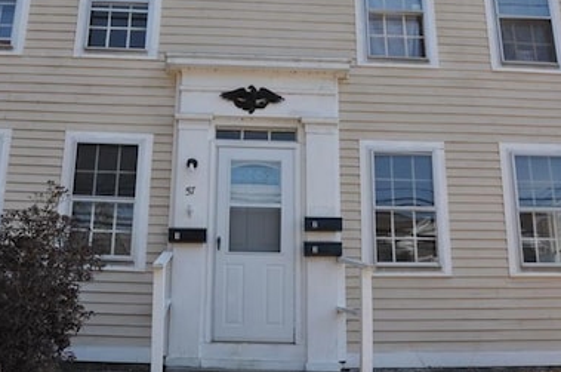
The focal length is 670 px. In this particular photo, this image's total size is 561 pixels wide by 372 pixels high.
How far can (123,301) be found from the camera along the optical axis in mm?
7494

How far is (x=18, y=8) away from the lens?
8297 millimetres

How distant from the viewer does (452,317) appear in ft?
25.8

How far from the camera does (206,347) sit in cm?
731

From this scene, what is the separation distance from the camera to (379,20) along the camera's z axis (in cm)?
876

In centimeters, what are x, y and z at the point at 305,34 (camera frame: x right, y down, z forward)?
(32, -193, 849)

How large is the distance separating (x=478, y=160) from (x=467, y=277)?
4.70ft

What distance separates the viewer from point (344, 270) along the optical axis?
7746mm

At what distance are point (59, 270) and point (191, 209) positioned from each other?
197cm

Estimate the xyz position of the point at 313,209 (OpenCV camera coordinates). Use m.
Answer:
(0.37, 0.27, 7.73)

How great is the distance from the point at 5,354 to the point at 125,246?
87.0 inches

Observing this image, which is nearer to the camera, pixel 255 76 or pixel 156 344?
pixel 156 344

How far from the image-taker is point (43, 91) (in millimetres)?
8008

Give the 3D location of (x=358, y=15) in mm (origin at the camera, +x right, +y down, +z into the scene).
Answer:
(1017, -2216, 8667)

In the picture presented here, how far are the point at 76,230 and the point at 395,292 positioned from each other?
3.65 m

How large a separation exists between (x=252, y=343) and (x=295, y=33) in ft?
12.6

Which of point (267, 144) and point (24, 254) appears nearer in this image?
point (24, 254)

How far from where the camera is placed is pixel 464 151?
8.31 meters

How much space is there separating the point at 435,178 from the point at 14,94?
17.2 ft

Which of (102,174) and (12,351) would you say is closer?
(12,351)

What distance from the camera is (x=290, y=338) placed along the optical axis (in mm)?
7420
